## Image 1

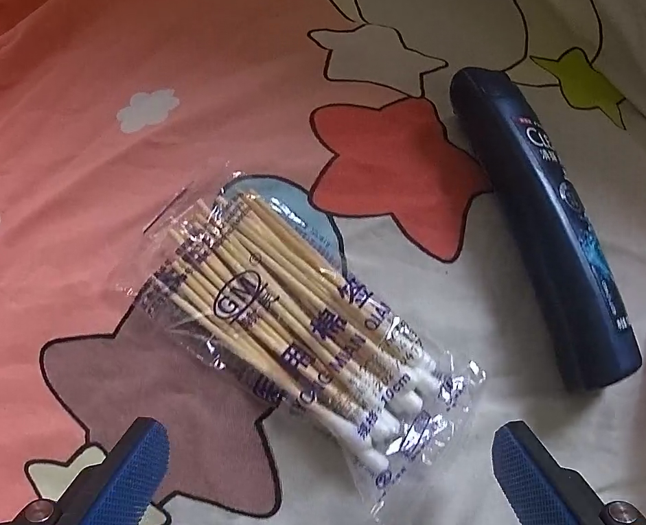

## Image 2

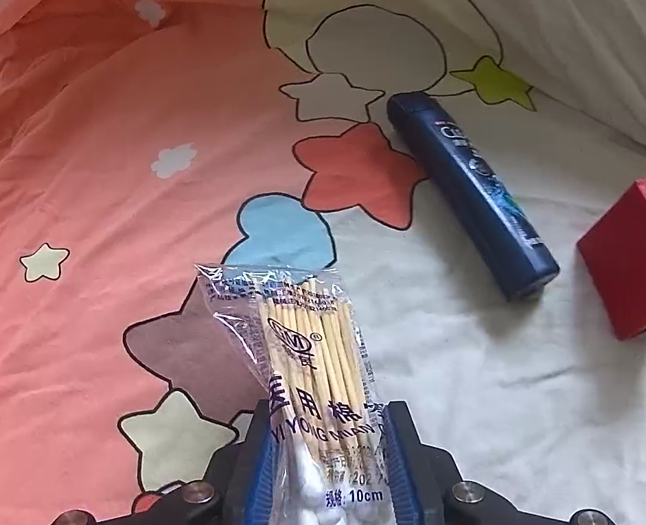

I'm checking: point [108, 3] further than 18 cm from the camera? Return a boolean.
true

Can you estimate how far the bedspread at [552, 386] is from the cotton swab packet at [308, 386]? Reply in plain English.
My estimate is 14.1 cm.

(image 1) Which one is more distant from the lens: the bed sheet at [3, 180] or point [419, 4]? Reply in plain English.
It's point [419, 4].

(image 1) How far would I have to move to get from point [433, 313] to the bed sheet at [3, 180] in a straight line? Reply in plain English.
Close to 19.8 cm.

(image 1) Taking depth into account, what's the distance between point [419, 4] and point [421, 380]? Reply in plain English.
I'd say 20.9 cm.

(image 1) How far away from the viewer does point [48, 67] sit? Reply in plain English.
Roughly 17.7 cm.

